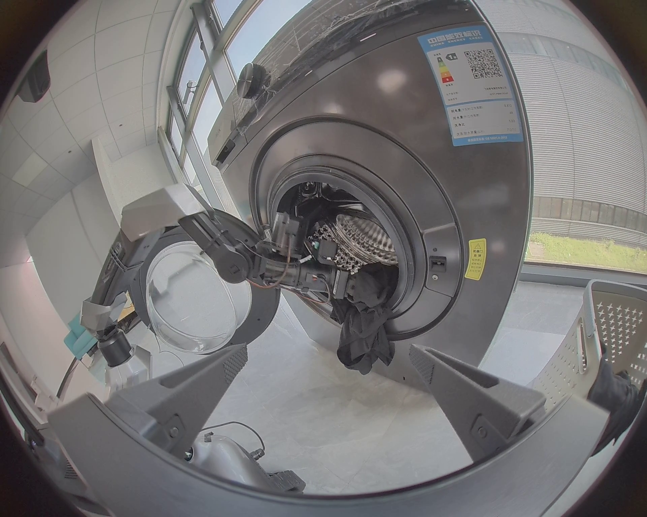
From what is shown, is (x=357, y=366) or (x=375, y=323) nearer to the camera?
(x=375, y=323)

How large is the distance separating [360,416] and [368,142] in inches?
25.30

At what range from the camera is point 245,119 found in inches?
9.22

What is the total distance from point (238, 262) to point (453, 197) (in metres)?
0.279

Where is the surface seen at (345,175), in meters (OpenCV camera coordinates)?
(0.027, -0.105, 0.209)

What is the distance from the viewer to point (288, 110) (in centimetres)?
19.1

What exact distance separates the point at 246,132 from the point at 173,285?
39.0 cm

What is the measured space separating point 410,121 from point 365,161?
0.069 m

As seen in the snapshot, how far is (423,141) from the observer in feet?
0.435

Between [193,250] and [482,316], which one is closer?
[482,316]

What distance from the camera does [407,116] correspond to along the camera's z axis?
127 millimetres

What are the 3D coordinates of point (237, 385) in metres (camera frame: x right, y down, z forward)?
(-0.382, 0.559, 0.611)

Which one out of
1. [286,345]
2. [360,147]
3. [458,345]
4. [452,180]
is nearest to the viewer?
[452,180]

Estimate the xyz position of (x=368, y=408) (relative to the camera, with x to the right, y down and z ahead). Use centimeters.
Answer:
(13.1, 45.3, 41.5)

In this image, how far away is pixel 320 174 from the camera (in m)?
0.231

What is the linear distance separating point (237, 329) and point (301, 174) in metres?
0.431

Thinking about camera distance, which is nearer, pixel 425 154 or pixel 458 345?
pixel 425 154

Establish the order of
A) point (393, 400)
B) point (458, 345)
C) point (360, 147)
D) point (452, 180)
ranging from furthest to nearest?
point (393, 400), point (458, 345), point (360, 147), point (452, 180)

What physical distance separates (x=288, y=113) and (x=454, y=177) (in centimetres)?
21.9

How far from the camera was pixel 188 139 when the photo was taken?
5.879 ft

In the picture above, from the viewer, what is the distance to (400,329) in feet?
1.024

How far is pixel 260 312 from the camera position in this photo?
1.563 ft

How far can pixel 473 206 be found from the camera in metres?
0.134
